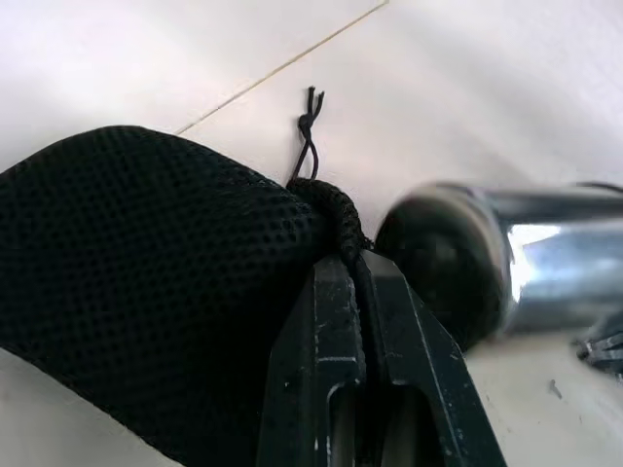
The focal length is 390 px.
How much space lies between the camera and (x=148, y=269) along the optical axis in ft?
0.327

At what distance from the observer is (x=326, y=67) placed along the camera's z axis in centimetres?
23.0

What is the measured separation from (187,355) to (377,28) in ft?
0.833

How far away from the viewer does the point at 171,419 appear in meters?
0.092

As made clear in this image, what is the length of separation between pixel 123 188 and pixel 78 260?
0.077ft

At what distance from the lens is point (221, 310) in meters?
0.092

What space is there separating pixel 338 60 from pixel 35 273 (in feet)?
0.653

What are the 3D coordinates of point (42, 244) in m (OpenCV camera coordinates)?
(-0.077, 0.003, 0.108)

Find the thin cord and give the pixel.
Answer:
(309, 131)

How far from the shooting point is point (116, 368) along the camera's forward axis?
3.78 inches

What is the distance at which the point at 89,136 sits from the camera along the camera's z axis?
0.388ft

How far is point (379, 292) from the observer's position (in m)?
0.069

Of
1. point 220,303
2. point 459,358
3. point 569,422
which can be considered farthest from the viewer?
point 569,422

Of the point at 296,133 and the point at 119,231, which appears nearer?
the point at 119,231

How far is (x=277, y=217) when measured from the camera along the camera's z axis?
9.6 centimetres

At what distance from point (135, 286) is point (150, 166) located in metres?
0.035

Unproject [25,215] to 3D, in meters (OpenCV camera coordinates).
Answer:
(-0.083, -0.006, 0.110)

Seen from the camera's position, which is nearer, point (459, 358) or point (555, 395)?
point (459, 358)
